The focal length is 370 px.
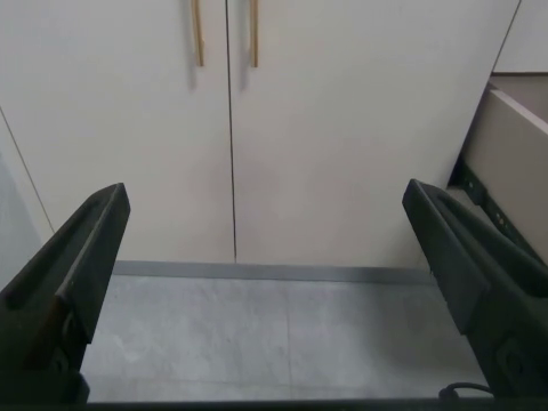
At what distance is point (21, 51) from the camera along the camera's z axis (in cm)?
54.4

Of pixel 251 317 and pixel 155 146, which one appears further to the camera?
pixel 251 317

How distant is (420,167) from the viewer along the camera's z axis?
0.70 meters

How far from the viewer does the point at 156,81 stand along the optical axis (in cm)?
58.4

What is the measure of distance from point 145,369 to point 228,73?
0.63 m

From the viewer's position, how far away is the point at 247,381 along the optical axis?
76.5 centimetres

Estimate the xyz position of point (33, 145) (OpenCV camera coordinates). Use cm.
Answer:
(-45.0, -11.2, 64.6)

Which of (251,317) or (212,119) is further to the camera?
(251,317)

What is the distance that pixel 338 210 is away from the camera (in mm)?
765

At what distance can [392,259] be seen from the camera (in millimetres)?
862

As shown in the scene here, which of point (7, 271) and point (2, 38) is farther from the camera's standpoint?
point (7, 271)

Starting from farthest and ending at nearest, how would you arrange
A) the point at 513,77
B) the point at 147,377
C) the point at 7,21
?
the point at 147,377
the point at 513,77
the point at 7,21

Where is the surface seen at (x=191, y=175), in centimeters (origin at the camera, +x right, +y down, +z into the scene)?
(-16.2, -5.8, 70.1)

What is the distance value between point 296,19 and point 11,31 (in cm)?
43.2

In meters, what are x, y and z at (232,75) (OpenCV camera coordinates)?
(-0.068, -0.206, 0.584)

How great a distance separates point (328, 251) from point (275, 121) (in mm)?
345

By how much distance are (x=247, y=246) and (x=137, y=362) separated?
352 millimetres

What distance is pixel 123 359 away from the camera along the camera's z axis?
780 millimetres

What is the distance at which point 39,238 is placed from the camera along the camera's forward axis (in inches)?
30.87

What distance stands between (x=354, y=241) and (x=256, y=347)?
12.70 inches

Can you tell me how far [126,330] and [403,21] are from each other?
2.699ft

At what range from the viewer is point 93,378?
29.09 inches

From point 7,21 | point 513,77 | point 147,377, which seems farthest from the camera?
point 147,377
